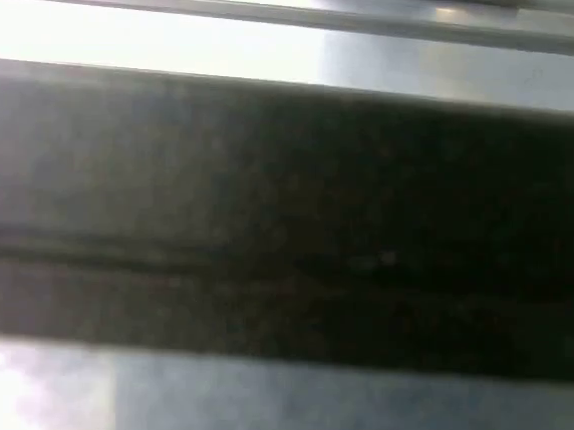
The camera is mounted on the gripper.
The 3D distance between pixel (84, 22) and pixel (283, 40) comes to 9.9 centimetres.
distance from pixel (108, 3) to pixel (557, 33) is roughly 22.9 centimetres
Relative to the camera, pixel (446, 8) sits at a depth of 20.4 centimetres.
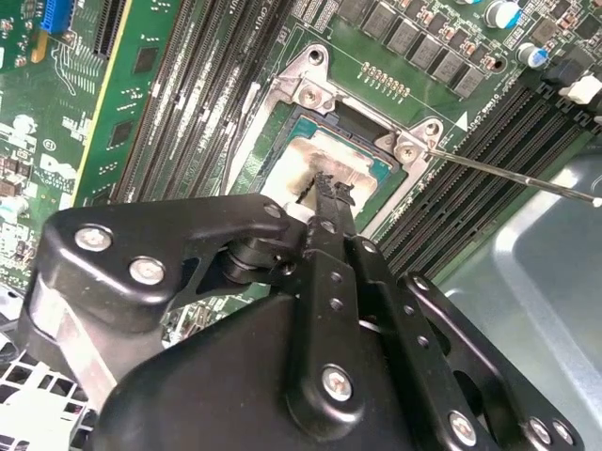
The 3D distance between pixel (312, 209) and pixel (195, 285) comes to 6.6 centimetres.
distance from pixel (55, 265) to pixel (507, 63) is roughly 15.8 centimetres
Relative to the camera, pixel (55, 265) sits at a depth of 6.3 centimetres.
